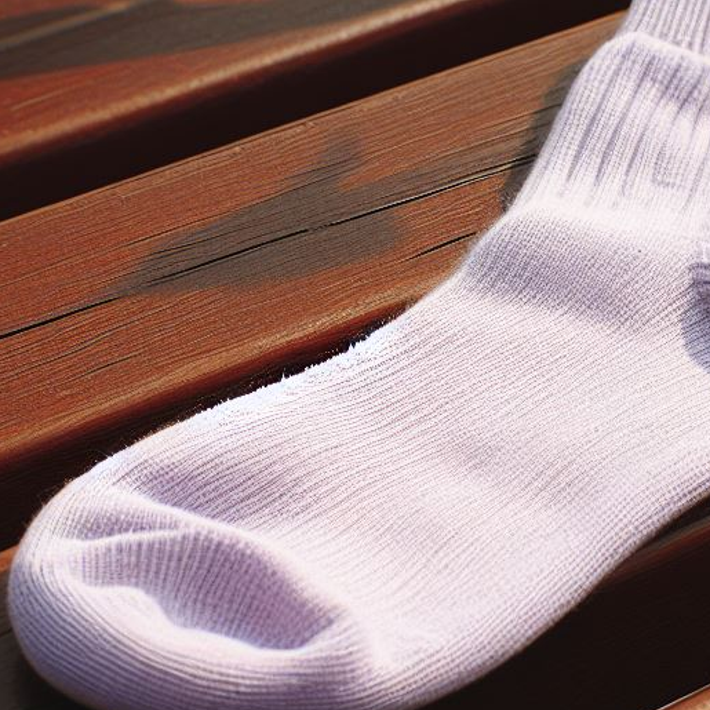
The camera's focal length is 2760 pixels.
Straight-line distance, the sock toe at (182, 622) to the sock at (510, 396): 8.7 centimeters.
